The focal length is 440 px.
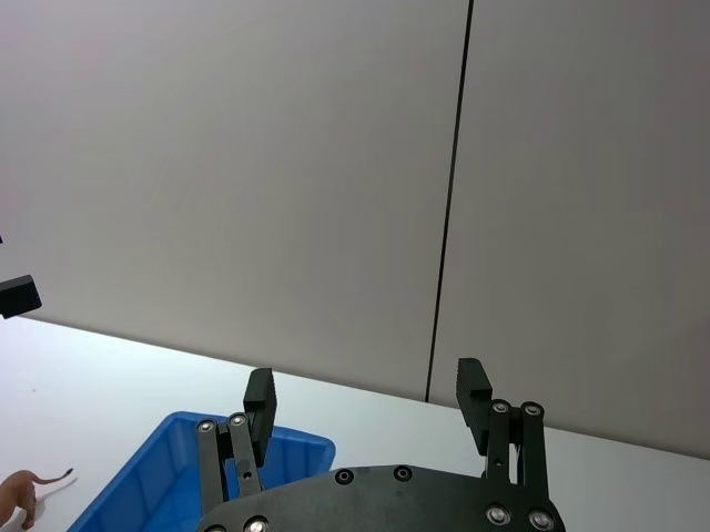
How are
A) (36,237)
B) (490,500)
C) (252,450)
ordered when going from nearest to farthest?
(490,500)
(252,450)
(36,237)

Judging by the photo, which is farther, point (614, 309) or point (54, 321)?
point (54, 321)

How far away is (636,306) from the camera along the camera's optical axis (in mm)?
464

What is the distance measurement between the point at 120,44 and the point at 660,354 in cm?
71.6

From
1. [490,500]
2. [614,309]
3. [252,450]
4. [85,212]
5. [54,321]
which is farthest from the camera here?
[54,321]

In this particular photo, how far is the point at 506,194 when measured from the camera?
0.461 metres

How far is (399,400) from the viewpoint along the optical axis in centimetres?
57.7

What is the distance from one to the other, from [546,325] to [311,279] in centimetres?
28.9

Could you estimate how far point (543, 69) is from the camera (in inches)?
16.08

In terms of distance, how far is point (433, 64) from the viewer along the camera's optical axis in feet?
1.427

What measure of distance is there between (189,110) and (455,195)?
33.3 centimetres

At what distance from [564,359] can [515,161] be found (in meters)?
0.241

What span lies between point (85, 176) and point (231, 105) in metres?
0.254

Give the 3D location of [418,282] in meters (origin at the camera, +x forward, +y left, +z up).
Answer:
(0.527, -0.079, -0.018)

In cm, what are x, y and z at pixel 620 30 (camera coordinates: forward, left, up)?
(38.0, -23.5, 20.8)

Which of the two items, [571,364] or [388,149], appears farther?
[571,364]

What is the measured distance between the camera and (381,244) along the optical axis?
0.522m

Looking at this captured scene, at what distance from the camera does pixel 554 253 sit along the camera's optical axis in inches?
18.46

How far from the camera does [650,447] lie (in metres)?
0.520

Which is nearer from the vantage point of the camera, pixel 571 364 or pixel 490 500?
pixel 490 500

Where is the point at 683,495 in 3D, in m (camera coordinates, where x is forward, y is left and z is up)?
(0.458, -0.348, -0.242)

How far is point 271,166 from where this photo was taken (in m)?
0.524

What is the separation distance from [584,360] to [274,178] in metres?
0.423
